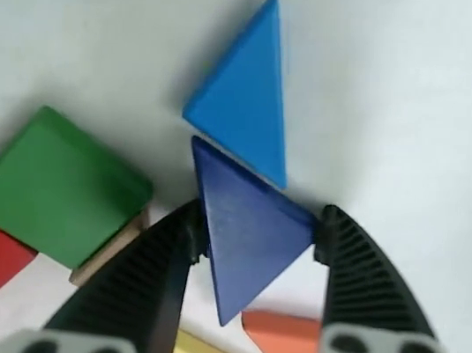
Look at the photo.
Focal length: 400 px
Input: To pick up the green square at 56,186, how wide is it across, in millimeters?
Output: 35 mm.
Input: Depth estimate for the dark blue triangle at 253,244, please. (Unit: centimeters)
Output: 11.8 cm.
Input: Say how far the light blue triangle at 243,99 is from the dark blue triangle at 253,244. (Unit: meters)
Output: 0.044 m.
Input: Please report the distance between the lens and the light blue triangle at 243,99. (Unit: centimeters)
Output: 9.7 cm.
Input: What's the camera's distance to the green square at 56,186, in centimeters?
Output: 10.4 cm.
